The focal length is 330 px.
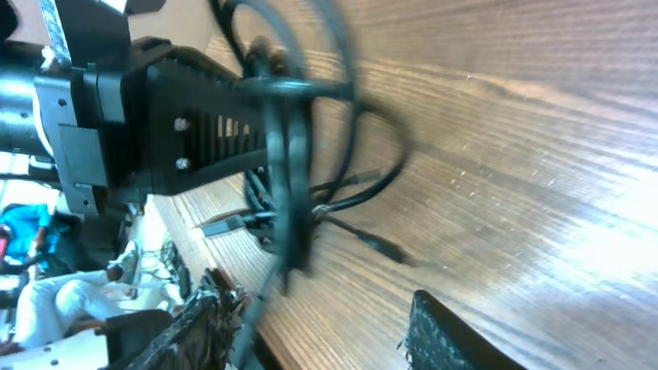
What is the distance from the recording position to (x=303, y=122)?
0.174 meters

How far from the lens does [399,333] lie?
11.50 inches

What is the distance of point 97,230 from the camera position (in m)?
3.228

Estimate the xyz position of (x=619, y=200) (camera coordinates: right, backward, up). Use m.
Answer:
(0.184, -0.207, -0.011)

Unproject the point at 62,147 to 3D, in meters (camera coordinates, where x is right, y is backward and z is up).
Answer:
(-0.105, -0.131, 0.014)

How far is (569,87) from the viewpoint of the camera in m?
0.239

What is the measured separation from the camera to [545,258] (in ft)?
0.748

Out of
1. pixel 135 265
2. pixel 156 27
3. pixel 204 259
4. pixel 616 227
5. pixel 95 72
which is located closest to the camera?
pixel 95 72

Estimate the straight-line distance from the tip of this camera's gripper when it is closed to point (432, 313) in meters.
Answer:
0.031

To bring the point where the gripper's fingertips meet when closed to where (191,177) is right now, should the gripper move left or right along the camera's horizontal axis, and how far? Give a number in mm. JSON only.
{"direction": "left", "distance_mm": 69}

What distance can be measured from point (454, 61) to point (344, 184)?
0.165 metres

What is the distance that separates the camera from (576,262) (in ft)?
0.708

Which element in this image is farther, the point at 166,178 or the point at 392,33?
the point at 392,33

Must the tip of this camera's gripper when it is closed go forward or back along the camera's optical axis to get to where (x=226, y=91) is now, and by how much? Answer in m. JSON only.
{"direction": "forward", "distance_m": 0.064}

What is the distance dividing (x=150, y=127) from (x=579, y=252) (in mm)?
263

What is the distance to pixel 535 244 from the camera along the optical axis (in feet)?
0.768

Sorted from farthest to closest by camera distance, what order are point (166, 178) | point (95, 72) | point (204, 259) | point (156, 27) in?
1. point (156, 27)
2. point (204, 259)
3. point (166, 178)
4. point (95, 72)

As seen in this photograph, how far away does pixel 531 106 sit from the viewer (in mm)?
255

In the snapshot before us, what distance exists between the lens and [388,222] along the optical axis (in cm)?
32.5

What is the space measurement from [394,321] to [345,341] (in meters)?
0.062

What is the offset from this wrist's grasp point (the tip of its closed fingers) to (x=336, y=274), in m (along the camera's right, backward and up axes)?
(0.011, -0.262, -0.063)

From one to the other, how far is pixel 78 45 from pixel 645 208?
0.307 metres

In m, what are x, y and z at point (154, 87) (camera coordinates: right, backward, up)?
(-0.075, -0.145, 0.042)

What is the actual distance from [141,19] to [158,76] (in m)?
0.690

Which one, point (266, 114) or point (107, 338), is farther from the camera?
point (107, 338)

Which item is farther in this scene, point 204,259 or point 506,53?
point 204,259
